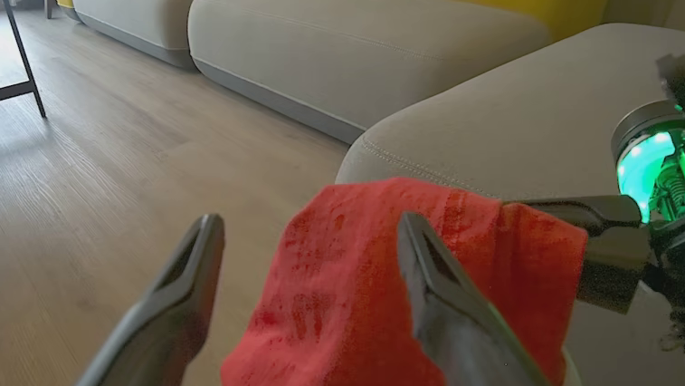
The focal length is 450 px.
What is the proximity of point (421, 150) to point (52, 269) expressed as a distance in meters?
0.763

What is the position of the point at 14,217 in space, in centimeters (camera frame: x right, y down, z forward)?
(-75.8, 5.6, 98.7)

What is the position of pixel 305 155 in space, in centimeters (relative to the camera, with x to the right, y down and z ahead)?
(-10.7, -10.7, 123.8)

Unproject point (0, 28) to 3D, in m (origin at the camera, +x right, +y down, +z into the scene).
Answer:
(-1.837, -0.881, 2.228)

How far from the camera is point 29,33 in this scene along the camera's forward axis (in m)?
2.189

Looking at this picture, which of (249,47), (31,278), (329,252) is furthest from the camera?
(249,47)

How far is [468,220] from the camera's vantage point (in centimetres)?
16.1

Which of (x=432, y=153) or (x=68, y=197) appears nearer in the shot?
(x=432, y=153)

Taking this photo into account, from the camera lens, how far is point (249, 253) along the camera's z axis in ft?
2.987

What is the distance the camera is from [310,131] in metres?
1.352

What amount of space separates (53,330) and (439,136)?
0.712 m

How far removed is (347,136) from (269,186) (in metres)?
0.276

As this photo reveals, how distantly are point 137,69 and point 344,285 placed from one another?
6.217ft

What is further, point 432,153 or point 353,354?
point 432,153

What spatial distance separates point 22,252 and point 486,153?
0.928 m

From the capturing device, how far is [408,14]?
3.711 feet

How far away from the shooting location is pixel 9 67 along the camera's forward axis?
175.5 centimetres

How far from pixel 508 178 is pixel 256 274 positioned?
524 mm

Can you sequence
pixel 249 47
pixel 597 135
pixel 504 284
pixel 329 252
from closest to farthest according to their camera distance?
pixel 504 284
pixel 329 252
pixel 597 135
pixel 249 47

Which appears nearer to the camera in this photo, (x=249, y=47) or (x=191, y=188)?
(x=191, y=188)

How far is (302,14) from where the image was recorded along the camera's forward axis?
120.8cm

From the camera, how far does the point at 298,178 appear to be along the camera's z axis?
1135 millimetres

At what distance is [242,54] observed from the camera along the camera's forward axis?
139.4 cm
